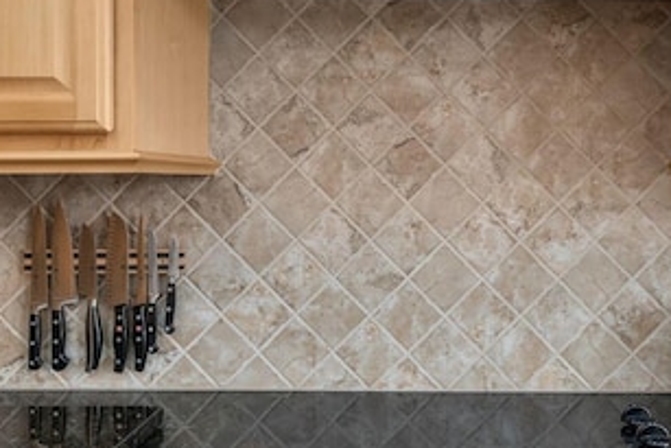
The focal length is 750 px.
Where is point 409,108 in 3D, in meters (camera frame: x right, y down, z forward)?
(0.15, -0.23, 1.43)

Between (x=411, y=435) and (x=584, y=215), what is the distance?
1.74ft

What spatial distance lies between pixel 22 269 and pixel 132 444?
0.48m

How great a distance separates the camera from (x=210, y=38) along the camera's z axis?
1.48 m

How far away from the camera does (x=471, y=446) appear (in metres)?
1.20

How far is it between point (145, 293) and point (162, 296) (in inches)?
1.9

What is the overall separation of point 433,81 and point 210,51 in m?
0.43

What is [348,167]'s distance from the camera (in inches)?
57.3

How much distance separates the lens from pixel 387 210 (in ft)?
4.75

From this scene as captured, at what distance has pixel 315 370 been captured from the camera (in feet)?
4.84

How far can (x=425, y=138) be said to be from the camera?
1431mm

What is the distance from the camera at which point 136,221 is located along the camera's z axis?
1493 millimetres

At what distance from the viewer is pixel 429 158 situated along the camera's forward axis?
143cm

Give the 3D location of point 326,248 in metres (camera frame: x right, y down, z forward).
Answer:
(-0.01, 0.05, 1.47)

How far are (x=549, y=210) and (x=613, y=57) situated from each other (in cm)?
32

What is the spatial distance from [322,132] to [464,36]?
33 cm

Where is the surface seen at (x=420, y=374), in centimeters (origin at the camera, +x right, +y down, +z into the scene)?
(17, 29, 145)

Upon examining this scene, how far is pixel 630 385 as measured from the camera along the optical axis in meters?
1.39
